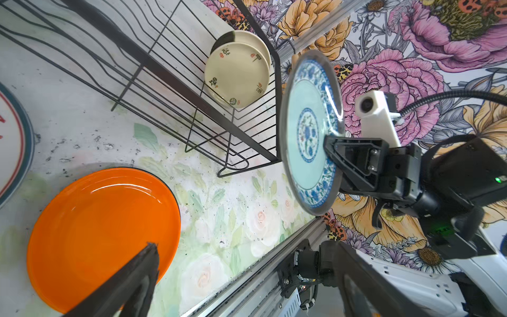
the cream plate located at (236, 71) width (real):
15 centimeters.
the blue-patterned plate located at (312, 109) to the cream plate located at (236, 71) dist:
28 centimeters.
depth to the orange plate located at (115, 211):
23 centimeters.
viewer distance to the blue-patterned plate located at (312, 109):
20 centimeters.
the cream plate located at (236, 71) camera distance:
42 centimeters.
